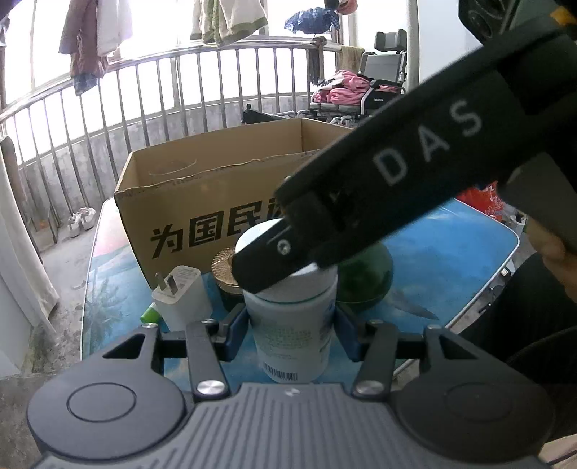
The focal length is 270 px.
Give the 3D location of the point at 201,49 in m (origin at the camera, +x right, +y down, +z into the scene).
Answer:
(-0.620, -1.332, 1.394)

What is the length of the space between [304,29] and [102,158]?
5.514ft

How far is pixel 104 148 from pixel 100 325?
1868 mm

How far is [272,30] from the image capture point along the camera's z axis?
1.629 metres

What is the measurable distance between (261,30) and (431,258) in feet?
7.193

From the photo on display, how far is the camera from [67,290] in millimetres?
920

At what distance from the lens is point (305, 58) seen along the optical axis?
1.816 meters

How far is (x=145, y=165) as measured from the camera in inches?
14.50

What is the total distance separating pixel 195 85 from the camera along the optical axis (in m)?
1.586

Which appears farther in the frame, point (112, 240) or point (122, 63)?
point (122, 63)

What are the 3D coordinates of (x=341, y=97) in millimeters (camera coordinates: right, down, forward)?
(281, -841, 1344)

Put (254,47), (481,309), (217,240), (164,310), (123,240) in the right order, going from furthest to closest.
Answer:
(254,47) → (481,309) → (123,240) → (217,240) → (164,310)

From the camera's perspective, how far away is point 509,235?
0.317 m

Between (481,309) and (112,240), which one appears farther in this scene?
(481,309)

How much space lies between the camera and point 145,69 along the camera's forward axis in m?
1.345

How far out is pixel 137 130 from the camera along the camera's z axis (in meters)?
1.558

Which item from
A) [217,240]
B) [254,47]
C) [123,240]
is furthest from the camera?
[254,47]

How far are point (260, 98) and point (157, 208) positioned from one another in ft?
6.528

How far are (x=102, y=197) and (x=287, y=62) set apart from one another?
1.771 meters

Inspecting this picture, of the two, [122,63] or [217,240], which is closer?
[217,240]

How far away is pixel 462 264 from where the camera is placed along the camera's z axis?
0.278 meters

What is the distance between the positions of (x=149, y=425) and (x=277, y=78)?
223.5 cm

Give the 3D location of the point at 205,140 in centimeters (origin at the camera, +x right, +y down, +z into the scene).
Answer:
(-14.2, -17.1, 40.1)
